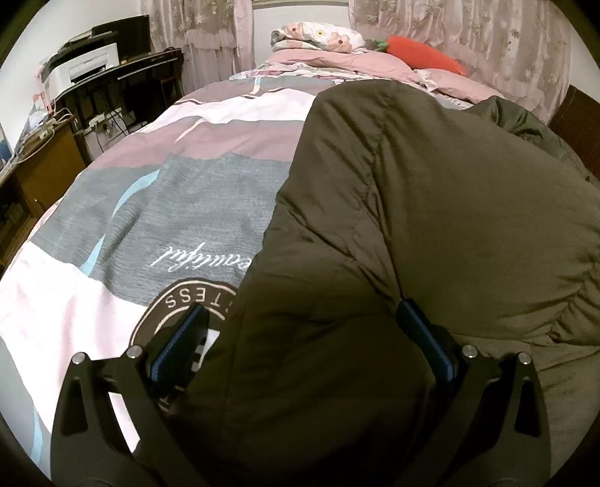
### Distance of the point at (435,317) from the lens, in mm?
92 millimetres.

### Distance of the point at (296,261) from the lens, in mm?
107 millimetres.

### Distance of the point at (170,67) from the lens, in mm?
1015 millimetres.

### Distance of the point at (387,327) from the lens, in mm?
94 millimetres.

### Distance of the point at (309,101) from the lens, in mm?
332 millimetres.

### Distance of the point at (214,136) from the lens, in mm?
241 millimetres.

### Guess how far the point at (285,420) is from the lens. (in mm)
61 millimetres.

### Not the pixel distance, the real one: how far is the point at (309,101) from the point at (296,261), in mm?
326 millimetres.

